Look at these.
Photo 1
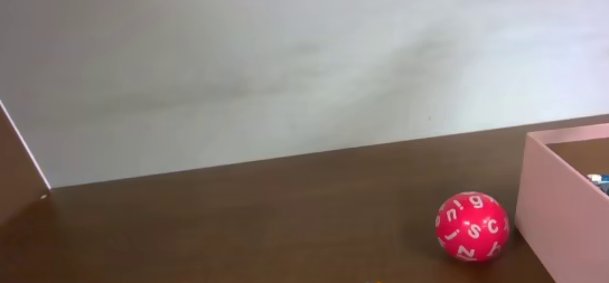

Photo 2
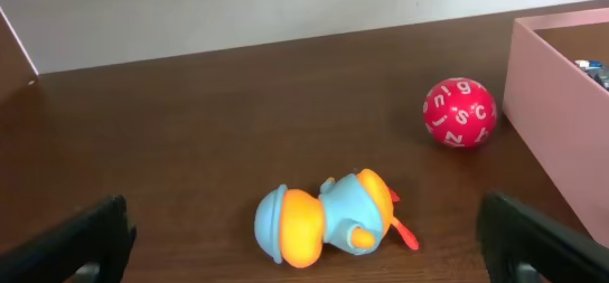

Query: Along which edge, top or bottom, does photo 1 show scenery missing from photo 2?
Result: top
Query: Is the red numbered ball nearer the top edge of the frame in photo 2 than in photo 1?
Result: yes
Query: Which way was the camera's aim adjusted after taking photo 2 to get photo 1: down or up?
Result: up
